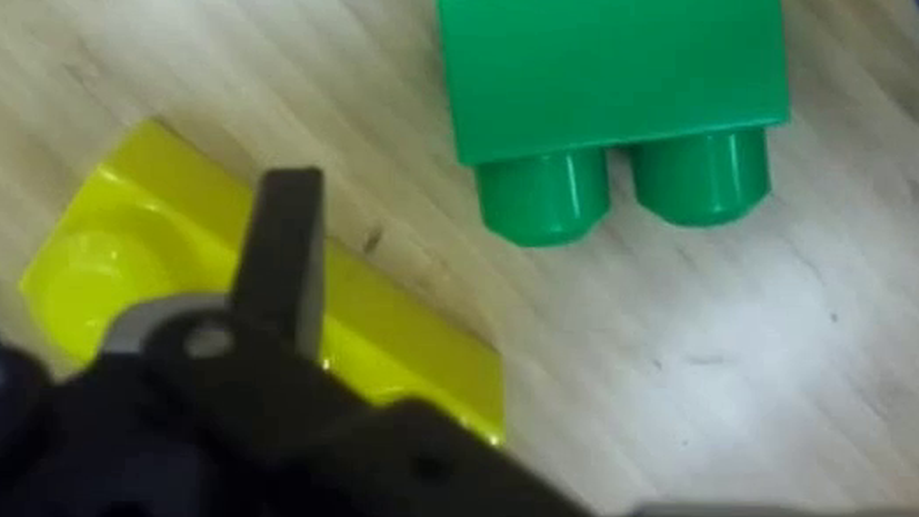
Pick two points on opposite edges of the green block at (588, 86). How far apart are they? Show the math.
Actual span ≈ 6.1 cm
Edges: (451, 103), (785, 62)
Apparent span = √((785 - 451)² + (103 - 62)²) = 337 px
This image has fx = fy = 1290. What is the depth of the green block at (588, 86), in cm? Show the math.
Depth = focal length × actual span / apparent span = 1290 × 6.1 / 337 = 23.4 cm
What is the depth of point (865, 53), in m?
0.28
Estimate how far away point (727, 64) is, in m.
0.23
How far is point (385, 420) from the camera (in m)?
0.10
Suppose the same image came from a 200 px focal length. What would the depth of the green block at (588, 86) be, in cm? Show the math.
Depth = focal length × actual span / apparent span = 200 × 6.1 / 337 = 3.6 cm
